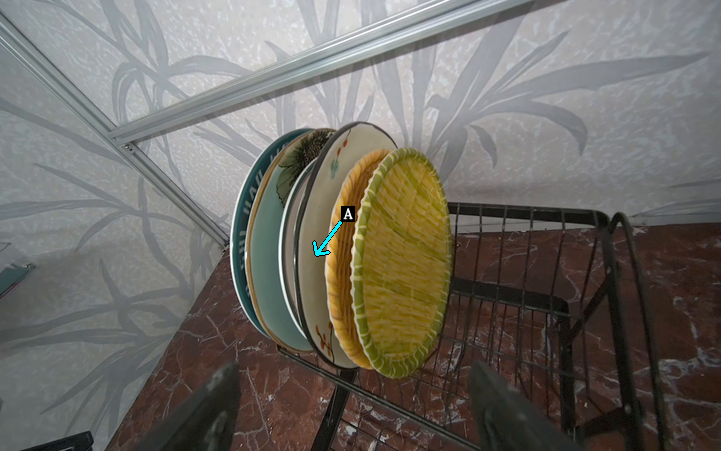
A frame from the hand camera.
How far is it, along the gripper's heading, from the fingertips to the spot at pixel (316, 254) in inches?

3.1

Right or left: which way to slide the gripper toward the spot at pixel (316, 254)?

left

